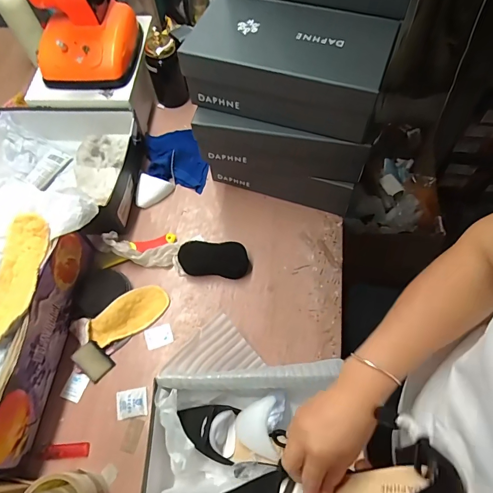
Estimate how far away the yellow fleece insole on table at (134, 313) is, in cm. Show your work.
Edge pixels: (89, 340), (164, 290)
Physical size ~ 16.2 cm
Size in pixels = sqrt((164 - 89)**2 + (340 - 290)**2) = 90 px
Focal length ~ 370 px
Distance from the camera = focal length * physical size / size in pixels = 370 * 16.2 / 90 = 66.6 cm
